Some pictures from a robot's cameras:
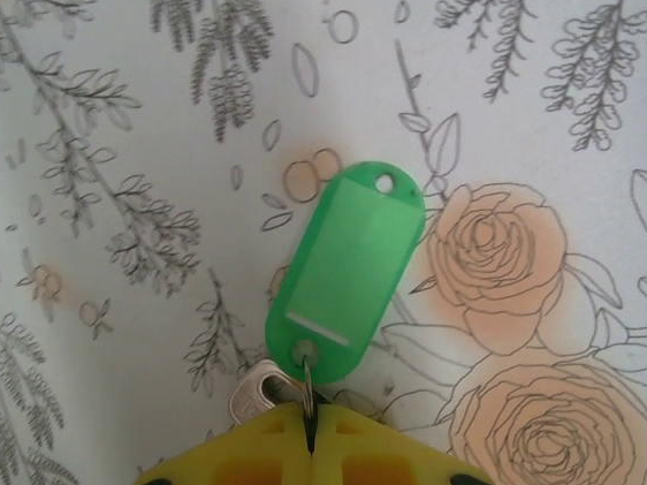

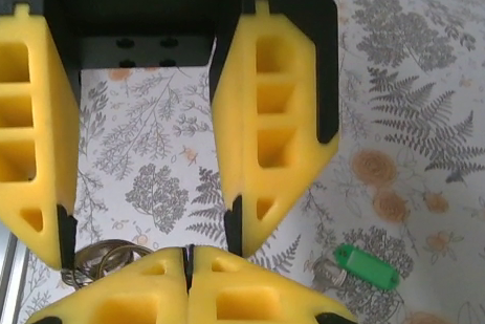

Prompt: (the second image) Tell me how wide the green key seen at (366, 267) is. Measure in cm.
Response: 2.2 cm

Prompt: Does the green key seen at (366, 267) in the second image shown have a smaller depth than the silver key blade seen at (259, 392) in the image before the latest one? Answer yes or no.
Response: no

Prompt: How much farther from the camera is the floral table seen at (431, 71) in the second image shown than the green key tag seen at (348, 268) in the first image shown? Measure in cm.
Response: 35.9 cm

